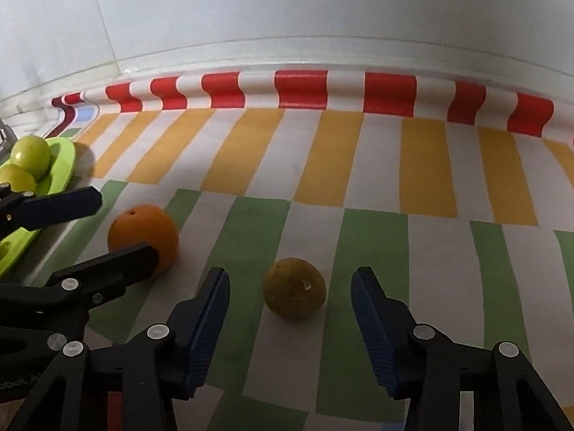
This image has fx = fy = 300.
Q: Would a 1 centimeter slot accommodate the duller brownish-yellow round fruit widthwise?
A: no
Q: Depth estimate for the duller brownish-yellow round fruit, please.
A: 12.2 centimeters
Q: I'd like to know the distance between the plate at [63, 169] and the orange at [144, 235].
A: 16.5 centimeters
Q: What depth does the camera see the plate at?
A: 22.2 centimeters
